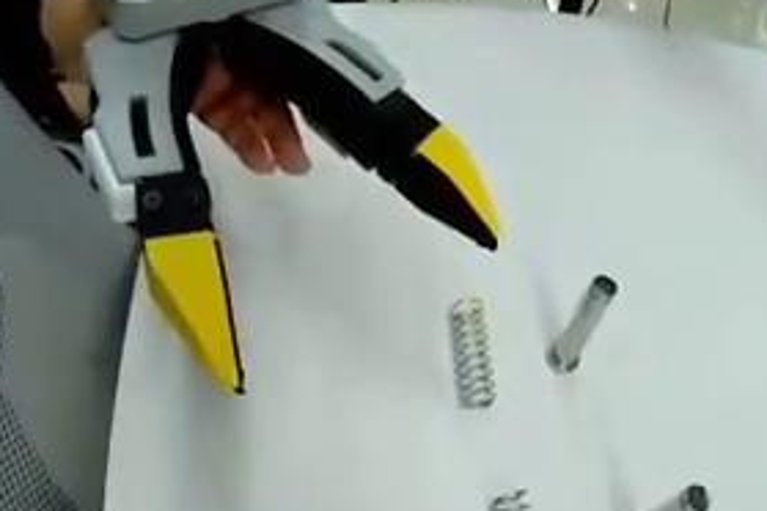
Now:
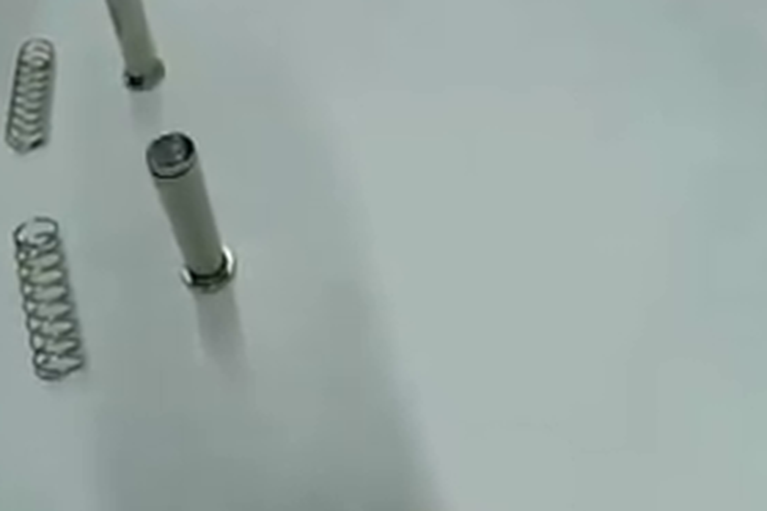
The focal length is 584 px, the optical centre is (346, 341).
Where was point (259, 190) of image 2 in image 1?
[658, 485]
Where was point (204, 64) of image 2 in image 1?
[607, 359]
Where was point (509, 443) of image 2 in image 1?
out of view
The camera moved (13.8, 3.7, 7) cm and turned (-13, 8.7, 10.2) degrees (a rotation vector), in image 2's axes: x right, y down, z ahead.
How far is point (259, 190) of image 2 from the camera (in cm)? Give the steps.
In image 1: (658, 485)
Lens distortion: too large to triangulate
Depth ~ 18.7 cm
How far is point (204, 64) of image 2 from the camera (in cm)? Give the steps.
In image 1: (607, 359)
Lens distortion: too large to triangulate
Depth ~ 20.8 cm
